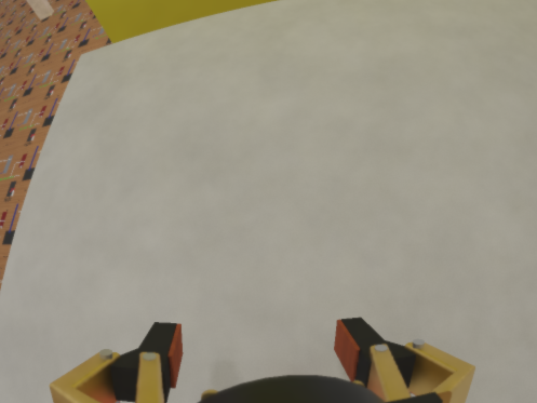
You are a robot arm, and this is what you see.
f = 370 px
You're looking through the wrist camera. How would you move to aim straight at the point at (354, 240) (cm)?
right 6.5 centimeters, then up 2.2 centimeters
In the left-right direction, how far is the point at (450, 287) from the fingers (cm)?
right 11.6 centimeters
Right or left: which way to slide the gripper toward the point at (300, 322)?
right
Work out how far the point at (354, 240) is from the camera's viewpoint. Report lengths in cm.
around 21.9 centimeters
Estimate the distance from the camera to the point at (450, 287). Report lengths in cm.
around 18.4 centimeters
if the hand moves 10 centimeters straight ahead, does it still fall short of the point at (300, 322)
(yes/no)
no
